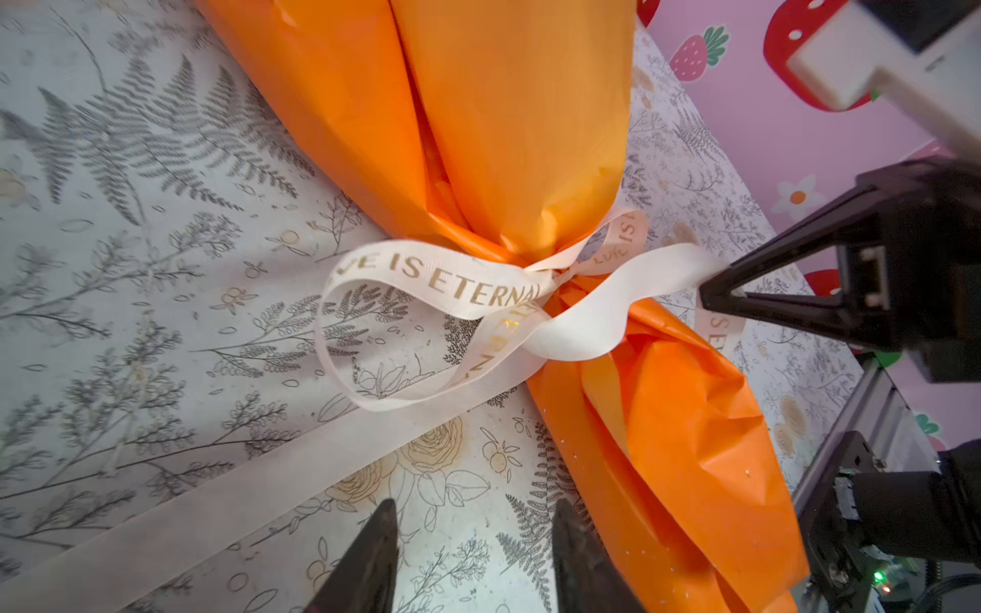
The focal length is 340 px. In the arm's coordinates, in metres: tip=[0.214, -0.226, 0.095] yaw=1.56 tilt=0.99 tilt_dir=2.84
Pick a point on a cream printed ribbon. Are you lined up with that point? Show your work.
Cream printed ribbon: at (120, 565)
Where the gripper would land, going straight down: (397, 512)
Gap right in the image ≈ -0.100 m
Gap up in the image ≈ -0.015 m
Image right, in the arm's axes = (cos(yaw), sin(yaw)) = (cos(1.56), sin(1.56)) = (0.011, 1.000)
Image up, in the arm's axes = (-sin(yaw), cos(yaw)) = (-1.000, 0.011)
Move = gap right × image right + gap up × image up = -0.100 × (0.011, 1.000) + (-0.015) × (-1.000, 0.011) = (0.014, -0.100) m
Target = tip + move = (0.214, -0.226) + (0.014, -0.100) = (0.228, -0.326) m
Distance to move = √(0.014² + (-0.100)²) = 0.101 m
Lined up (within 0.02 m)? 0.101 ≥ 0.02, so no
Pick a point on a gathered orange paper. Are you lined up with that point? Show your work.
Gathered orange paper: at (458, 109)
Where the gripper would land, going straight down: (397, 512)
Gap right in the image ≈ -0.005 m, ignoring height (the point only appears right of the landing spot because of the viewpoint)
Gap up in the image ≈ 0.172 m
Image right, in the arm's axes = (cos(yaw), sin(yaw)) = (cos(1.56), sin(1.56)) = (0.011, 1.000)
Image up, in the arm's axes = (-sin(yaw), cos(yaw)) = (-1.000, 0.011)
Move = gap right × image right + gap up × image up = -0.005 × (0.011, 1.000) + 0.172 × (-1.000, 0.011) = (-0.172, -0.003) m
Target = tip + move = (0.214, -0.226) + (-0.172, -0.003) = (0.042, -0.229) m
Distance to move = √((-0.172)² + (-0.003)²) = 0.172 m
Lined up (within 0.02 m)? 0.172 ≥ 0.02, so no
